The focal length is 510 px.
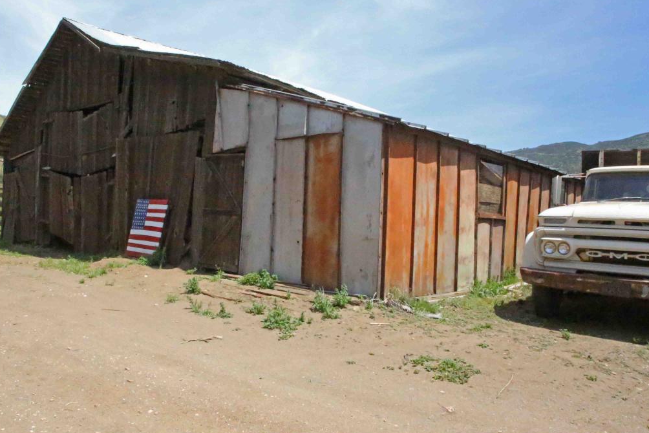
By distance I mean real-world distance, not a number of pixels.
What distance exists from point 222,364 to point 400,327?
282cm

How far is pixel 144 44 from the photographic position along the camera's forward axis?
53.3 feet

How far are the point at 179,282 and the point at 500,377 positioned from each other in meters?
6.23

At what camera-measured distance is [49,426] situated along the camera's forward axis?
3.67 m

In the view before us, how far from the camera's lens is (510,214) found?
1252 cm

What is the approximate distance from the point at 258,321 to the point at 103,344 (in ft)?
7.45

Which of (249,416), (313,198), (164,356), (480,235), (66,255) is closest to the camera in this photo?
(249,416)

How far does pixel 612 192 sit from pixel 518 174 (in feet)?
14.7

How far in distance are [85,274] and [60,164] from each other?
6995 mm

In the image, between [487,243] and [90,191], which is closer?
[487,243]

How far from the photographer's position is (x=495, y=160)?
1172 cm

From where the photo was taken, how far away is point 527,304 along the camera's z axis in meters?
9.39

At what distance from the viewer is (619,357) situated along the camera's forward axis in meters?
6.22

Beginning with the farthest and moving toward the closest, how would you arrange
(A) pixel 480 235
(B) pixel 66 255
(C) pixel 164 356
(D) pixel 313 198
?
(B) pixel 66 255
(A) pixel 480 235
(D) pixel 313 198
(C) pixel 164 356

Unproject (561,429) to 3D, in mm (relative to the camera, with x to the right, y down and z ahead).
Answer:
(1898, 1712, 4235)

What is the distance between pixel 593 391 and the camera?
5128 millimetres

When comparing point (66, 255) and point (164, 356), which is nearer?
point (164, 356)

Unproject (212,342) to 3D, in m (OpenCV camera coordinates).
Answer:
(-1.38, 1.55, 6.24)

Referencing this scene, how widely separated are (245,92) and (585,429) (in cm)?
839

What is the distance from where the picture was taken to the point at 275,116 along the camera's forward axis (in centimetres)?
992

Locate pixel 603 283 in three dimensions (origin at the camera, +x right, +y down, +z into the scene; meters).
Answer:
(3.73, 0.90, 7.08)

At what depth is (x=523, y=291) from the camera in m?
10.8

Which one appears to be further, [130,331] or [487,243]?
[487,243]
